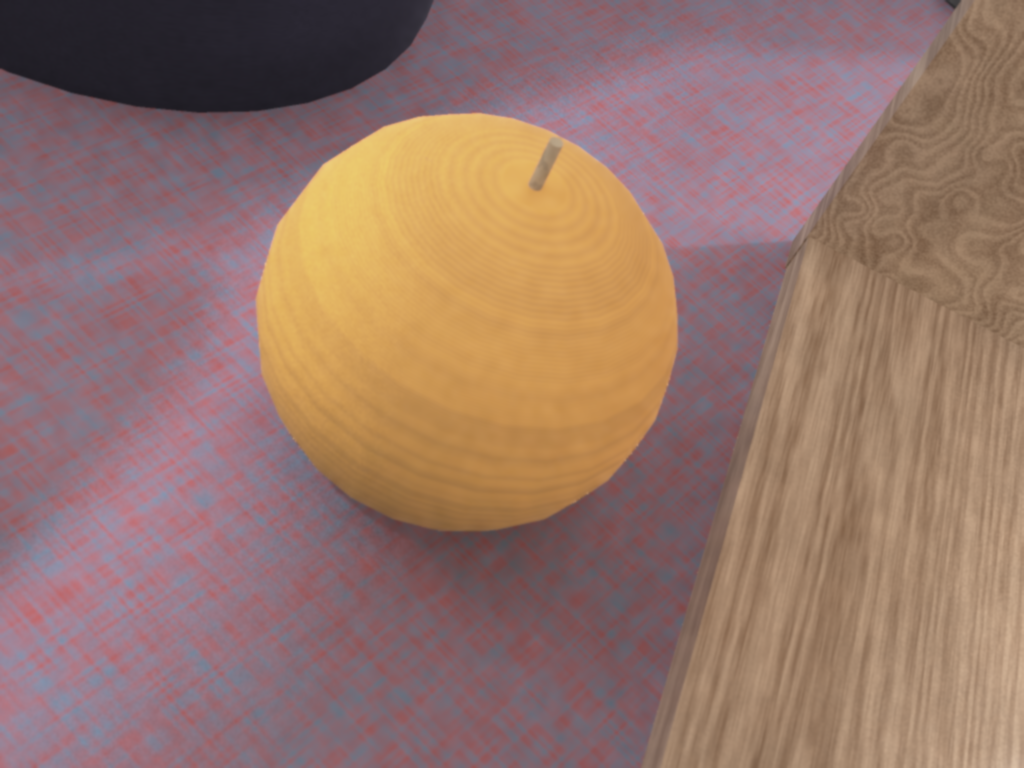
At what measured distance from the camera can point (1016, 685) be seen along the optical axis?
0.289 m

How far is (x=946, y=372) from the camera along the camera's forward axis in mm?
345

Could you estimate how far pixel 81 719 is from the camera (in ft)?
0.754

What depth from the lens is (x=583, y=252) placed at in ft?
0.772

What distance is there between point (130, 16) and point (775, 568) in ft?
0.593

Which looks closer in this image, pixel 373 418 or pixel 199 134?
pixel 373 418

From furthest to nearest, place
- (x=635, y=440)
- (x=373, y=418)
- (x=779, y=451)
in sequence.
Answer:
(x=779, y=451) → (x=635, y=440) → (x=373, y=418)

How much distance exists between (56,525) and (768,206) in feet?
0.707

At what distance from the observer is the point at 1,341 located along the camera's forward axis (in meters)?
0.271

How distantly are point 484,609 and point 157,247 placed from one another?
105mm

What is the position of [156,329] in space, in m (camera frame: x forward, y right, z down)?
(0.285, -0.072, -0.011)

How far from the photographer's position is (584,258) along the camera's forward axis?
0.235 m

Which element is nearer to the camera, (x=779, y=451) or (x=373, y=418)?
(x=373, y=418)

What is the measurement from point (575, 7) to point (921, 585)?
204 mm

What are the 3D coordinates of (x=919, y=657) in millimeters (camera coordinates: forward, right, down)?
(284, 83, 55)

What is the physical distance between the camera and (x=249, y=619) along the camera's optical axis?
25.2 centimetres

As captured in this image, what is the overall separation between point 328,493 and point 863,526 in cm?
11.5

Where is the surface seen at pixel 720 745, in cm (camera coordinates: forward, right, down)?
(25.5, 3.8, 6.6)

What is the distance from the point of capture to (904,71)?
45.6 centimetres

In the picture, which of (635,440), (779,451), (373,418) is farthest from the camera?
(779,451)

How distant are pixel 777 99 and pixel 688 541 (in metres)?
0.174

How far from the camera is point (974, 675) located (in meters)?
0.286
